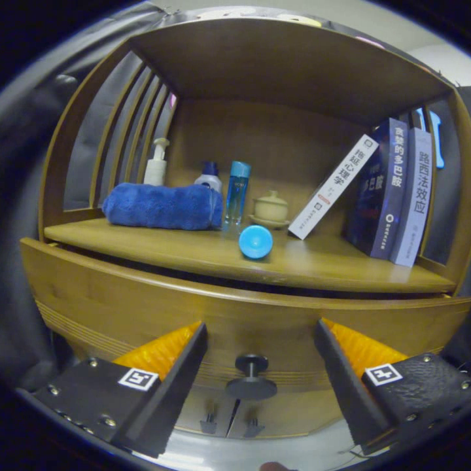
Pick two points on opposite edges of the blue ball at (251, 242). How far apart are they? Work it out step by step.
True span ≈ 3.3 cm
Edges: (238, 242), (273, 242)
Span in pixels = 273 − 238 = 35 px
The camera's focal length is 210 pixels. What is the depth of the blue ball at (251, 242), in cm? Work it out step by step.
Depth = focal length × true span ÷ span in pixels = 210 × 3.3 ÷ 35 = 19.8 cm
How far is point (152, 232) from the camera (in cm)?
24.6
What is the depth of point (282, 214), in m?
0.402
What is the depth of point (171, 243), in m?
0.215
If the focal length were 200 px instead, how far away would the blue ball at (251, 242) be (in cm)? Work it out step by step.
Depth = focal length × true span ÷ span in pixels = 200 × 3.3 ÷ 35 = 18.9 cm
